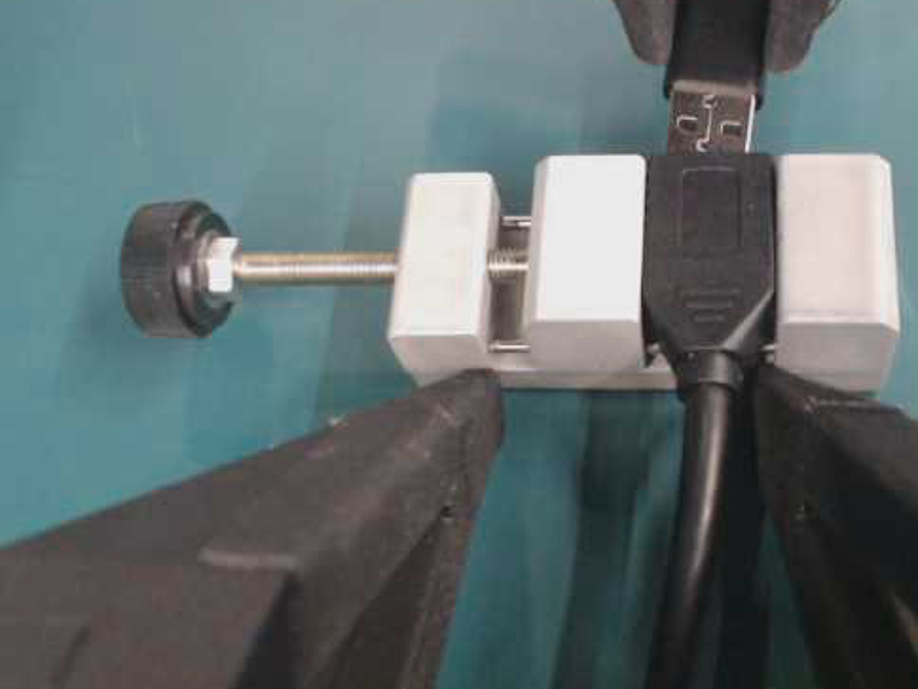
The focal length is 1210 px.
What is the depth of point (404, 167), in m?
0.176
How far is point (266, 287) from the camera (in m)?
0.169
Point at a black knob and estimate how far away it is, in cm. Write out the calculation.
Pixel: (165, 298)
Edges: (173, 204), (176, 336)
Span in pixels = √((176 - 173)² + (336 - 204)²) = 132 px
Actual span ≈ 1.6 cm
Depth = focal length × actual span / span in pixels = 1210 × 1.6 / 132 = 14.7 cm
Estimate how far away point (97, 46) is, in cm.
19.0
